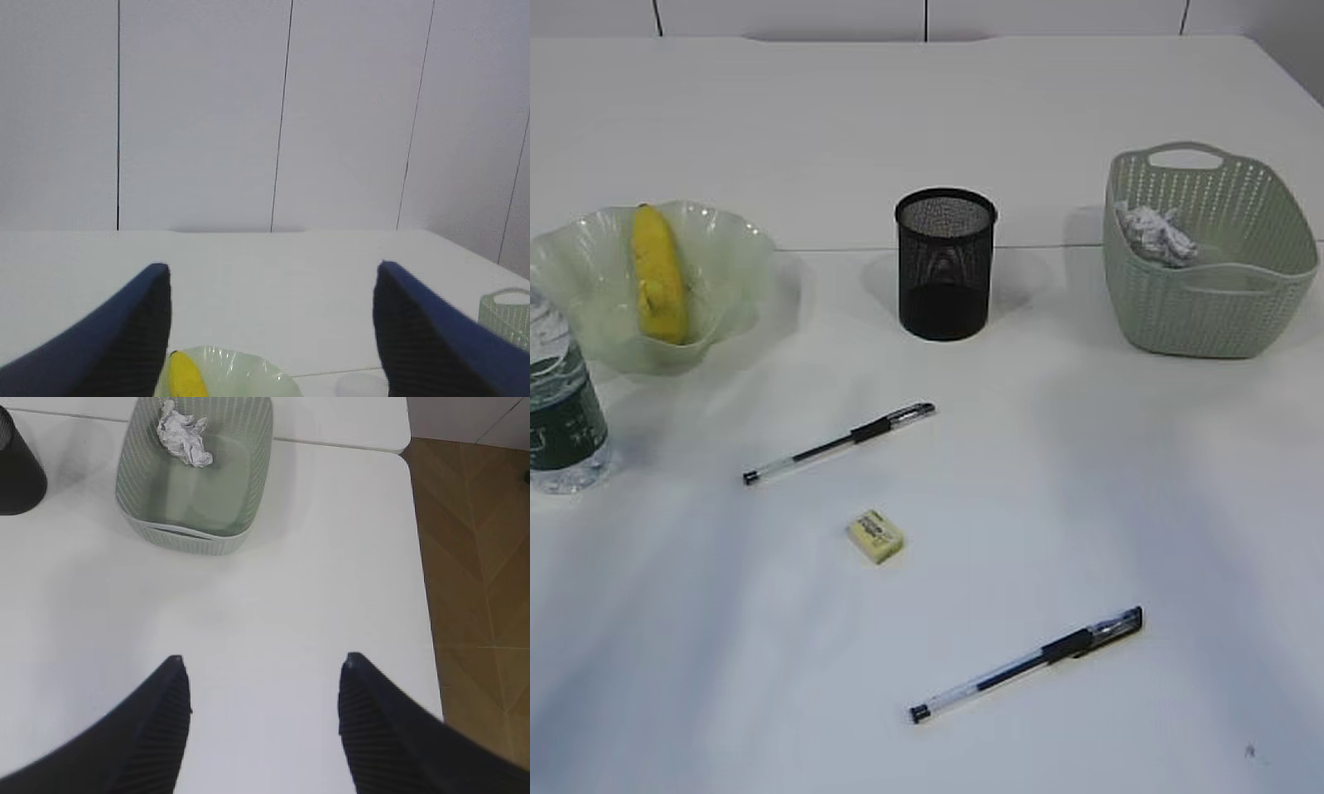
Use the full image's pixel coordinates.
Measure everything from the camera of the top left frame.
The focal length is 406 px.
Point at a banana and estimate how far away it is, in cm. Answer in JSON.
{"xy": [186, 377], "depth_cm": 44.2}
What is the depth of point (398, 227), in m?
1.239
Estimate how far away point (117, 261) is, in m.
0.854
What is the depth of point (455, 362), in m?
0.073
